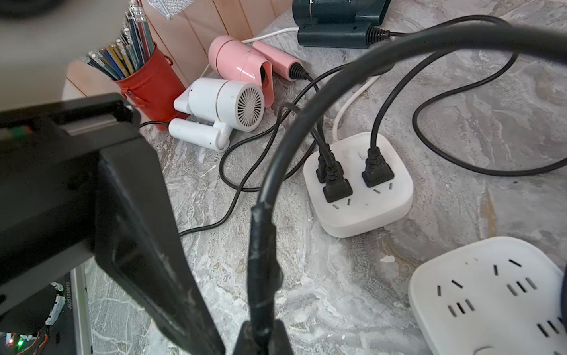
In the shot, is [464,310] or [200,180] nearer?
[464,310]

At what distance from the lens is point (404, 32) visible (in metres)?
0.419

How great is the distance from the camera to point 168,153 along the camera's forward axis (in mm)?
458

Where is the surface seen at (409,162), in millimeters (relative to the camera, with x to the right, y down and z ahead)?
(138, -15, 306)

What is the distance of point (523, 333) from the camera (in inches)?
7.21

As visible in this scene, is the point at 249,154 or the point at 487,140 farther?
the point at 249,154

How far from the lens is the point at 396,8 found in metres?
0.456

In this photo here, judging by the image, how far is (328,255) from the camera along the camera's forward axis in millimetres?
280

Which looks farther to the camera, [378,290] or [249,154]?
[249,154]

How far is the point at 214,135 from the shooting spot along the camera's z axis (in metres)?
0.392

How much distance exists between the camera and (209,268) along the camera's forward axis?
31.5cm

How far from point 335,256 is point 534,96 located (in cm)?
26.1

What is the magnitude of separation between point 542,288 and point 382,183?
12.7cm

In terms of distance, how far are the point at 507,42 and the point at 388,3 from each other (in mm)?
437

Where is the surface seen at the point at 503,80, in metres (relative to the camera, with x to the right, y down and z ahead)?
(0.246, -0.101, 0.323)

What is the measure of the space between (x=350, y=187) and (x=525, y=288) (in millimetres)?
142

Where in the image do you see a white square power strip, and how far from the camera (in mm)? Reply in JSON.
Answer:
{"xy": [361, 213], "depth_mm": 260}

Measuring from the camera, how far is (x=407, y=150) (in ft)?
1.031
